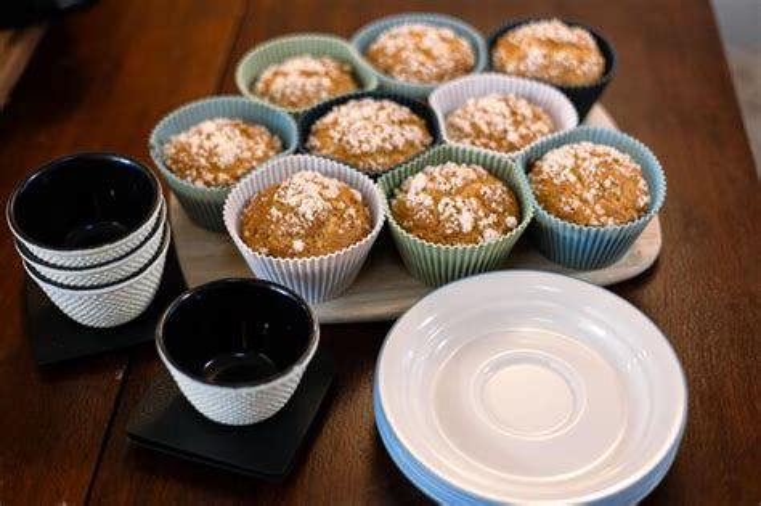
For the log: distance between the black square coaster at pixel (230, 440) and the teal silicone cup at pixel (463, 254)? Roughly 14.9 centimeters in a straight line.
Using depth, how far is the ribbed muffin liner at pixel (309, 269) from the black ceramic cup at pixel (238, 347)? approx 5.4 centimeters
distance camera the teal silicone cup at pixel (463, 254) Roughly 61.6 centimeters from the viewpoint.
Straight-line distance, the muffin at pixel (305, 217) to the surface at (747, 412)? Roughly 22.7 centimeters in a straight line.
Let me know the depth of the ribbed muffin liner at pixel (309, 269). Estimated at 60.4 centimeters.
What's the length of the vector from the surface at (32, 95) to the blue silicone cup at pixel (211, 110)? 12.7 centimeters
